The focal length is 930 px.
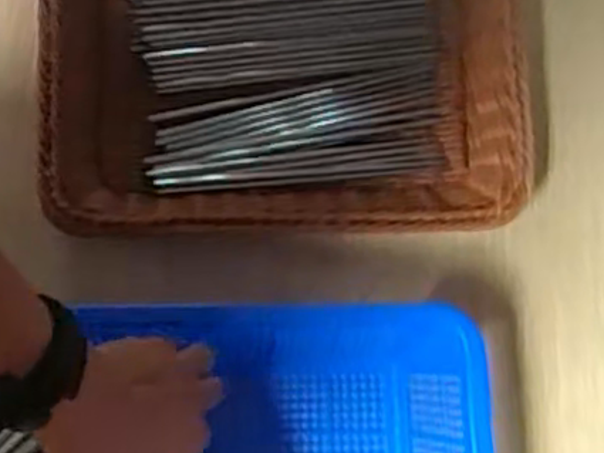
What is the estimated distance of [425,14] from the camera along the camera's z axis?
70.0 centimetres

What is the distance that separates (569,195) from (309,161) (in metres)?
0.203

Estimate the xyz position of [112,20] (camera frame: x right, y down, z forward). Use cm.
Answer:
(-14.0, -15.3, 67.6)

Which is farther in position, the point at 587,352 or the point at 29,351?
the point at 587,352

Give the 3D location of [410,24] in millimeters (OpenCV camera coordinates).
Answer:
(81, -152, 702)

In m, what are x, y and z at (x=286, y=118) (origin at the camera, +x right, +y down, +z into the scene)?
(-0.012, -0.081, 0.696)

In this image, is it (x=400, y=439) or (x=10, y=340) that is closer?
(x=10, y=340)

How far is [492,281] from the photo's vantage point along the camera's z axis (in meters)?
0.722

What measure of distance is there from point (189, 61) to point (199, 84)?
19mm

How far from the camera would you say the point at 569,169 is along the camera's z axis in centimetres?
73.4

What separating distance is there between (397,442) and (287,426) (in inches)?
3.07

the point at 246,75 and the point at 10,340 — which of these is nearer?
the point at 10,340

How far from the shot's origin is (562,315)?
2.383 feet

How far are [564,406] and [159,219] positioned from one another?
0.333 m

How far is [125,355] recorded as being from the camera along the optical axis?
20.58 inches

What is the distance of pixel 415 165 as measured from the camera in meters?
0.707

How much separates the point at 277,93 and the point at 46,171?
0.182 metres

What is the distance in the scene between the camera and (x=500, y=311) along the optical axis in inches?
28.56

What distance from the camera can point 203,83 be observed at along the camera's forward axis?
2.262ft

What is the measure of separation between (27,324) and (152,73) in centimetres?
29.7

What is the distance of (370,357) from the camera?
2.190 feet
